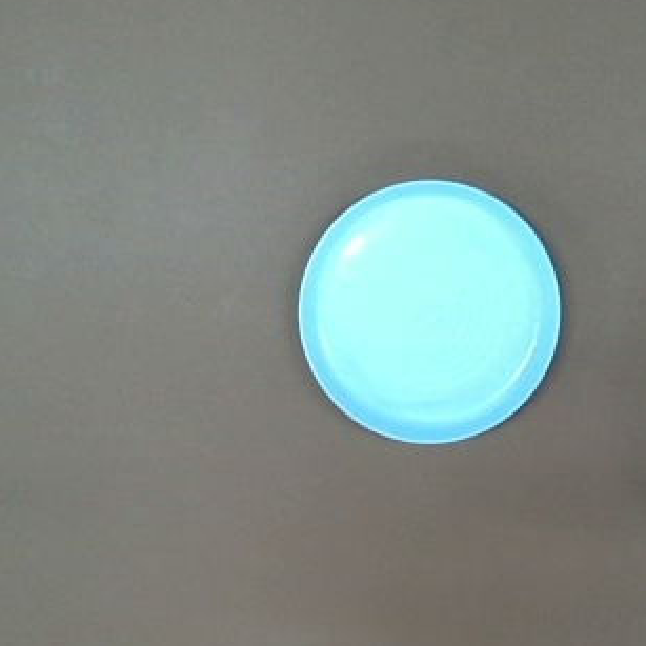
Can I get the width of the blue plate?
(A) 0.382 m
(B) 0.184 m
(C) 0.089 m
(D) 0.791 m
(B) 0.184 m
